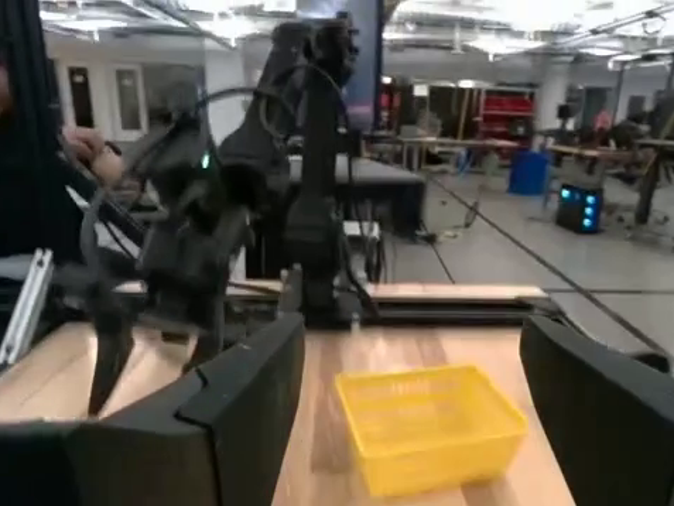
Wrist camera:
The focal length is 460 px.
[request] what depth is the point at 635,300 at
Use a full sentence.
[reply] The camera sees the point at 635,300 at a depth of 3.07 meters.
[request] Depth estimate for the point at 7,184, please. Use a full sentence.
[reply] The distance from the camera to the point at 7,184 is 0.65 meters.
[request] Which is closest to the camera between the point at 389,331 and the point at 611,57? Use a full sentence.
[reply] Of the point at 389,331 and the point at 611,57, nearest the camera position is the point at 389,331.
